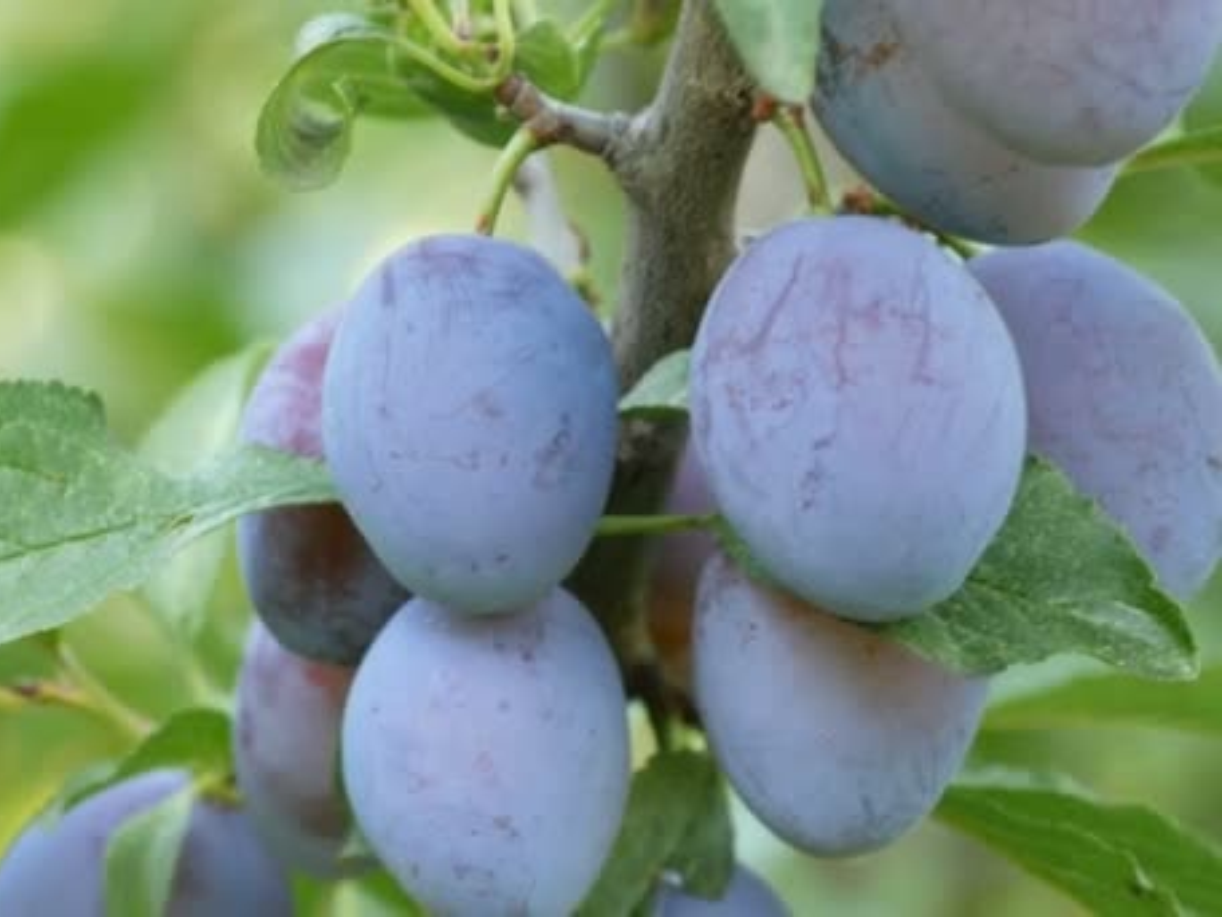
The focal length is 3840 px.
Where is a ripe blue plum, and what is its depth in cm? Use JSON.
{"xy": [858, 416], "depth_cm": 40.1}
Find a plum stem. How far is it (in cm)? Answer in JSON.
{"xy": [805, 156], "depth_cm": 42.8}
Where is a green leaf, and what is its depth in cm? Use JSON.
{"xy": [6, 529], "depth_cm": 44.1}
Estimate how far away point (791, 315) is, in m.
0.41
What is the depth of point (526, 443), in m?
0.42
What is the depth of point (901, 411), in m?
0.40
